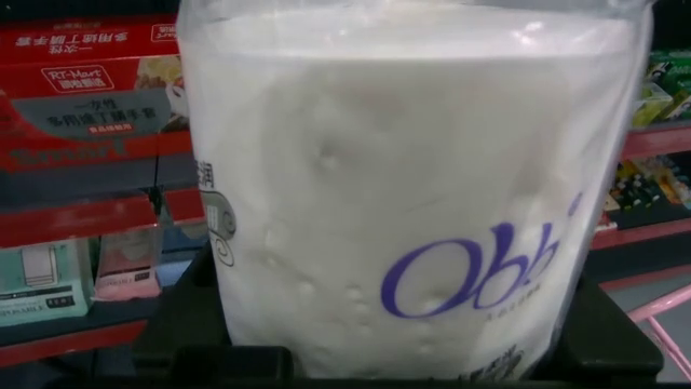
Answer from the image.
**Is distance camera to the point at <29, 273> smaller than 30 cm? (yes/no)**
No

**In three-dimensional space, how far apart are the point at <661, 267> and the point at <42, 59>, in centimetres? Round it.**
169 cm

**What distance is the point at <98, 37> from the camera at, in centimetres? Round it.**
30 cm

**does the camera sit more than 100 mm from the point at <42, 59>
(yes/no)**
Yes

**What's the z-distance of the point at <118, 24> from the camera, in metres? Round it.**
0.31 m

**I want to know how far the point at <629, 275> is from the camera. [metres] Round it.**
1.21 m

